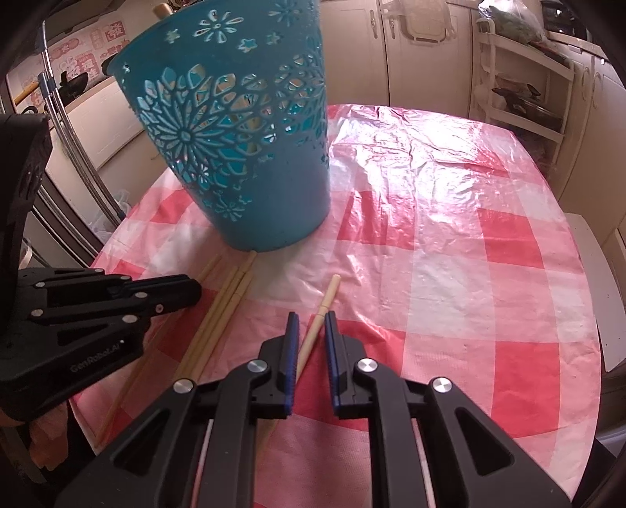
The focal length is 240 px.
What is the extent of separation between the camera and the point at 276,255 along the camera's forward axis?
166mm

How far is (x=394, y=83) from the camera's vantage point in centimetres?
77.1

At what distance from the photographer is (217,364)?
0.403 ft

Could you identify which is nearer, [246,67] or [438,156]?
[246,67]

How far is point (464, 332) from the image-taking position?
4.28 inches

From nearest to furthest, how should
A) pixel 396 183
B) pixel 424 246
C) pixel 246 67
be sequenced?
1. pixel 246 67
2. pixel 424 246
3. pixel 396 183

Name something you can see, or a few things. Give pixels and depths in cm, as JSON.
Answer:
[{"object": "basket", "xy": [242, 136], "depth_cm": 9.7}, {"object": "red-and-white checked tablecloth", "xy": [450, 242], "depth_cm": 14.6}, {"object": "single chopstick", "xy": [328, 297], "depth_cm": 13.8}]

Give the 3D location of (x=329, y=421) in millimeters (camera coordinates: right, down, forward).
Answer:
(8, 76, 96)

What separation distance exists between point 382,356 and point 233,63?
150mm

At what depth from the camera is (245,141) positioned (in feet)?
0.328

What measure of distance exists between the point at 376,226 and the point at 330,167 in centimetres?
9.1

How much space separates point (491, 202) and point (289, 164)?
0.171 metres

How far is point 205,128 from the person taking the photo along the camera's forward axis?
0.292 ft

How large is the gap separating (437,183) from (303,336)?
0.169m

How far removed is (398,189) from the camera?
186mm

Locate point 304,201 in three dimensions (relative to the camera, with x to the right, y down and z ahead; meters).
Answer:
(-0.005, -0.039, 0.149)

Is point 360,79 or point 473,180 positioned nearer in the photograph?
point 473,180

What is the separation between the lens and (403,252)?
0.148m
